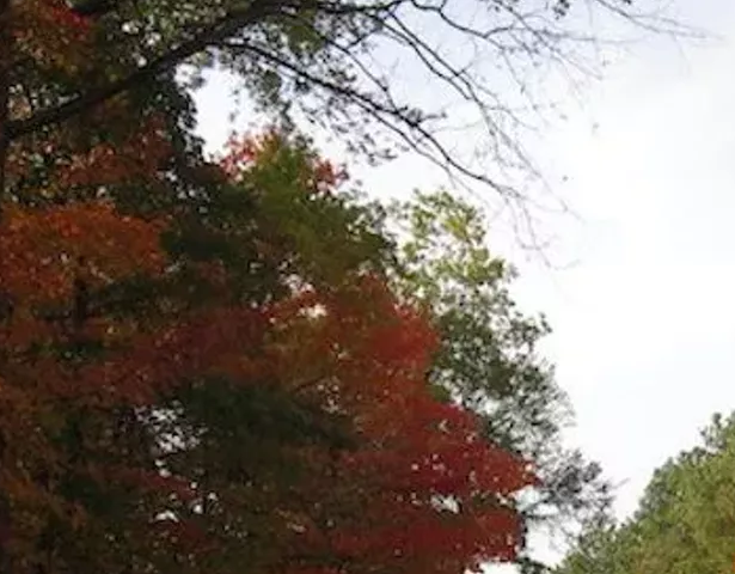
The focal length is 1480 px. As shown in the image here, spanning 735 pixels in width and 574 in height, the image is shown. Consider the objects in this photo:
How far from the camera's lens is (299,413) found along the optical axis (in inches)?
889

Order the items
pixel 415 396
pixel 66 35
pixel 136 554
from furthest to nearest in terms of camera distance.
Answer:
pixel 415 396 > pixel 136 554 > pixel 66 35

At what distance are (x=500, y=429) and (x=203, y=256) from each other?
27.3 meters

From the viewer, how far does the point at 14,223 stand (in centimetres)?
1688

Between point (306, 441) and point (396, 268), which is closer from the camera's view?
point (306, 441)

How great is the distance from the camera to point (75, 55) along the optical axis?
1912cm

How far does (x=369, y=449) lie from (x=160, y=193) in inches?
330

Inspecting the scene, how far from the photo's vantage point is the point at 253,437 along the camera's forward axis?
2171cm

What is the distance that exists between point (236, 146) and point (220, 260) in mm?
6763

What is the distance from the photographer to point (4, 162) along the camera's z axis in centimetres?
1809

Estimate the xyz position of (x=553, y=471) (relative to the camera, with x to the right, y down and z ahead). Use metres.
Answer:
(6.33, 6.28, 50.34)

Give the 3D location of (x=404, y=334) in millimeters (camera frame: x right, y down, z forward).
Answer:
(734, 942, 29497)

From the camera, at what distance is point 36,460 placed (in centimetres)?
1997

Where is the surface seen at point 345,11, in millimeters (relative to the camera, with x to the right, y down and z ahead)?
(-257, -3254, 17640)

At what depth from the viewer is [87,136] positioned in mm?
21502

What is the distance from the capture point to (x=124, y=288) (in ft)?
68.9

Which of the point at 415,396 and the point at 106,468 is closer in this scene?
the point at 106,468

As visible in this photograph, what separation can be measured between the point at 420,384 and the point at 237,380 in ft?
35.6

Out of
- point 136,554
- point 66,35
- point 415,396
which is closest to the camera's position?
point 66,35

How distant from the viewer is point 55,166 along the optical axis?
70.9 ft

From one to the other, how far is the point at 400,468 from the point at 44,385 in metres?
12.5

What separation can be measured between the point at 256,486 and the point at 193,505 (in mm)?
1043
